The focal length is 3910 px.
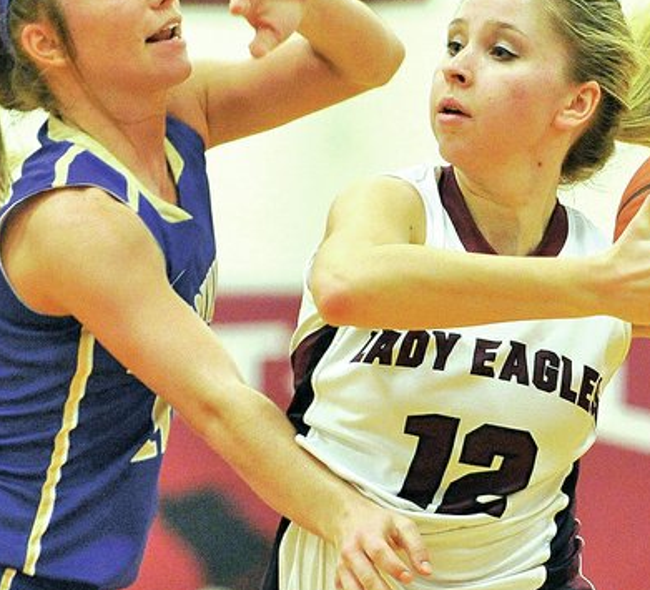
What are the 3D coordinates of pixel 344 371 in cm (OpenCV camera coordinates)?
(3, 11, 576)

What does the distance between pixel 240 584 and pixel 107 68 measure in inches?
320

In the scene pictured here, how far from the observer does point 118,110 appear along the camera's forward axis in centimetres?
596

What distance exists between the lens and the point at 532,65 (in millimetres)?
5753

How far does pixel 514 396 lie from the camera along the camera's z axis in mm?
5612

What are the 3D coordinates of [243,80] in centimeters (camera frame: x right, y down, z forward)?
(-14, -36, 656)

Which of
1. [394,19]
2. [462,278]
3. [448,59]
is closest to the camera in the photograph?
[462,278]

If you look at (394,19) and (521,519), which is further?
(394,19)

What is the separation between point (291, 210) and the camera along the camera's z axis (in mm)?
15556

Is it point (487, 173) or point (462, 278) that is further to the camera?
point (487, 173)

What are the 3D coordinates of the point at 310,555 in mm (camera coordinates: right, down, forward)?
(-23, 397, 5930)

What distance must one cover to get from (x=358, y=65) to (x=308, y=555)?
101 centimetres

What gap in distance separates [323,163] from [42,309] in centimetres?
995

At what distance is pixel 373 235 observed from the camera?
534 cm

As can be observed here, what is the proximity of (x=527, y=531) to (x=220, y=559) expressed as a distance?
8091mm

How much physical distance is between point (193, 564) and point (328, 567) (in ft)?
26.5

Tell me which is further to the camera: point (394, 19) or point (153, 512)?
point (394, 19)

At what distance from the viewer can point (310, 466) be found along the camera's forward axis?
211 inches

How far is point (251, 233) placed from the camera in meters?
15.6

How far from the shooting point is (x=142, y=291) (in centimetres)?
539

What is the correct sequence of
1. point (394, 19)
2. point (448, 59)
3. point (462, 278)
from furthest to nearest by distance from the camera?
1. point (394, 19)
2. point (448, 59)
3. point (462, 278)

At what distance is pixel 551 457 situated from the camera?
226 inches

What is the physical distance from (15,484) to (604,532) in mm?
8433
